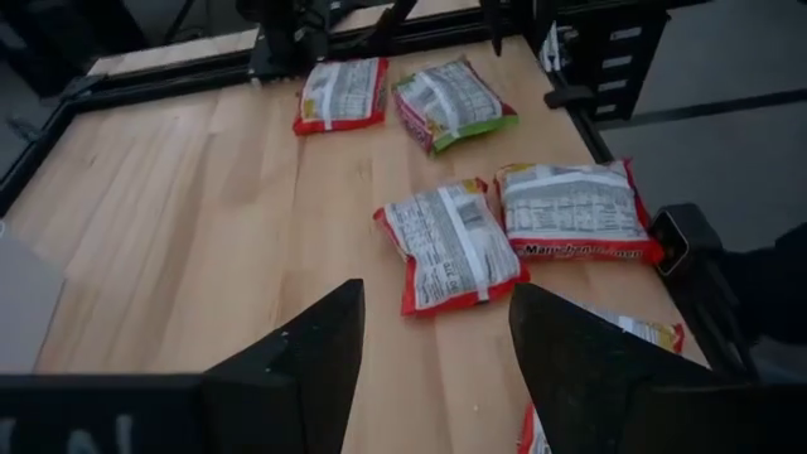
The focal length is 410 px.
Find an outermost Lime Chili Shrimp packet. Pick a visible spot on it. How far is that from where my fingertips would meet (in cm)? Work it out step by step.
Where the fingertips would meet: pixel (444, 302), depth ≈ 11.0 cm
Outermost Lime Chili Shrimp packet: pixel (467, 270), depth ≈ 34.1 cm
Forward = object depth − fingertip depth = 34.1 − 11.0 = 23.1 cm
Right of the fingertips ≈ 4.0 cm
Down from the fingertips ≈ 1.4 cm
Straight-line distance = √(forward² + right² + down²) = √(23.1² + 4.0² + 1.4²) = 23.5 cm
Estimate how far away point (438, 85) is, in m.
0.501
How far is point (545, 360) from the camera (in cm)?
8.5
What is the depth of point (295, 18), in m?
0.605
